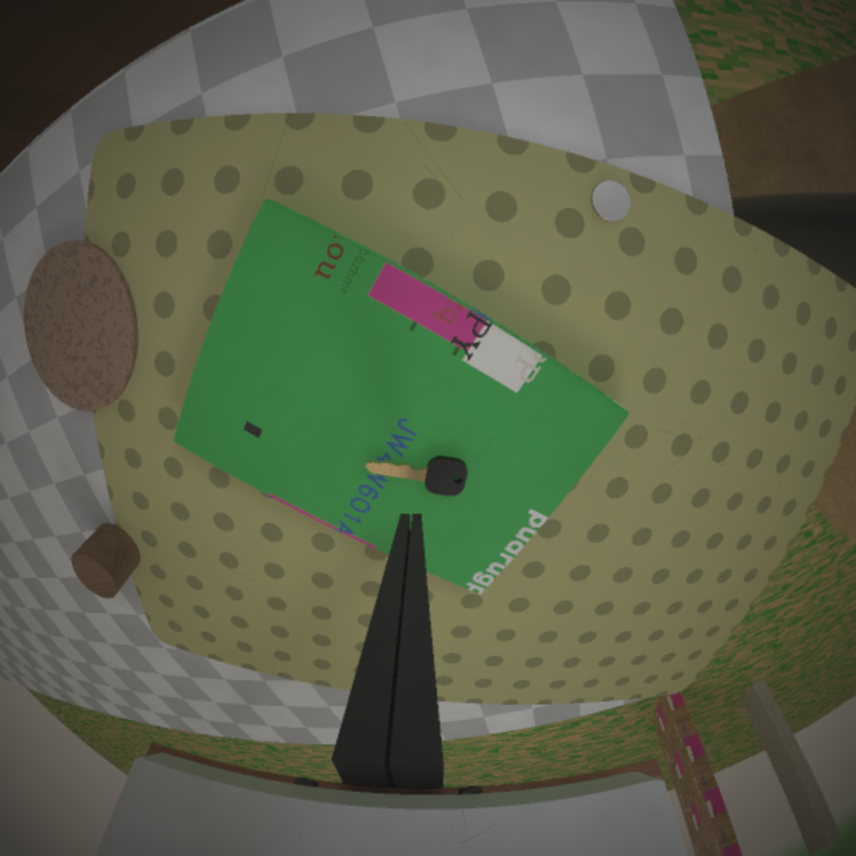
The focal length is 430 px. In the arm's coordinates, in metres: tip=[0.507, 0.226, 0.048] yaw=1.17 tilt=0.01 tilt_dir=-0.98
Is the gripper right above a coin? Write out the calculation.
Coin: pixel (610, 201)
Spot straight below the gripper: (414, 498)
Gap right in the picture ≈ 0.087 m
Gap up in the picture ≈ 0.139 m
Picture right, in the arm's axes = (cos(yaw), sin(yaw)) = (cos(1.17), sin(1.17)) = (0.390, 0.921)
Picture up, in the arm's axes = (-sin(yaw), cos(yaw)) = (-0.921, 0.390)
Move = gap right × picture right + gap up × picture up = 0.087 × (0.390, 0.921) + 0.139 × (-0.921, 0.390) = (-0.094, 0.134) m
New position = tip + move = (0.507, 0.226) + (-0.094, 0.134) = (0.413, 0.360) m
Length of the move = √((-0.094)² + 0.134²) = 0.164 m
Lined up (within 0.02 m)? 0.164 ≥ 0.02, so no
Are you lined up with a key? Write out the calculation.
Key: pixel (430, 474)
Spot straight below the gripper: (414, 498)
Gap right in the picture ≈ 0.008 m
Gap up in the picture ≈ 0.015 m
Picture right, in the arm's axes = (cos(yaw), sin(yaw)) = (cos(1.17), sin(1.17)) = (0.390, 0.921)
Picture up, in the arm's axes = (-sin(yaw), cos(yaw)) = (-0.921, 0.390)
Move = gap right × picture right + gap up × picture up = 0.008 × (0.390, 0.921) + 0.015 × (-0.921, 0.390) = (-0.011, 0.013) m
New position = tip + move = (0.507, 0.226) + (-0.011, 0.013) = (0.496, 0.239) m
Length of the move = √((-0.011)² + 0.013²) = 0.017 m
Lined up (within 0.02 m)? 0.017 < 0.02, so yes
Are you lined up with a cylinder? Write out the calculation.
Cylinder: pixel (106, 560)
Spot straight below the gripper: (414, 498)
Gap right in the picture ≈ -0.198 m
Gap up in the picture ≈ -0.046 m
Picture right, in the arm's axes = (cos(yaw), sin(yaw)) = (cos(1.17), sin(1.17)) = (0.390, 0.921)
Picture up, in the arm's axes = (-sin(yaw), cos(yaw)) = (-0.921, 0.390)
Move = gap right × picture right + gap up × picture up = -0.198 × (0.390, 0.921) + (-0.046) × (-0.921, 0.390) = (-0.035, -0.200) m
New position = tip + move = (0.507, 0.226) + (-0.035, -0.200) = (0.472, 0.026) m
Length of the move = √((-0.035)² + (-0.200)²) = 0.203 m
Lined up (within 0.02 m)? 0.203 ≥ 0.02, so no
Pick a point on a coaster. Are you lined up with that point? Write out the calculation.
Coaster: pixel (81, 324)
Spot straight below the gripper: (414, 498)
Gap right in the picture ≈ -0.182 m
Gap up in the picture ≈ 0.096 m
Picture right, in the arm's axes = (cos(yaw), sin(yaw)) = (cos(1.17), sin(1.17)) = (0.390, 0.921)
Picture up, in the arm's axes = (-sin(yaw), cos(yaw)) = (-0.921, 0.390)
Move = gap right × picture right + gap up × picture up = -0.182 × (0.390, 0.921) + 0.096 × (-0.921, 0.390) = (-0.159, -0.130) m
New position = tip + move = (0.507, 0.226) + (-0.159, -0.130) = (0.348, 0.096) m
Length of the move = √((-0.159)² + (-0.130)²) = 0.205 m
Lined up (within 0.02 m)? 0.205 ≥ 0.02, so no
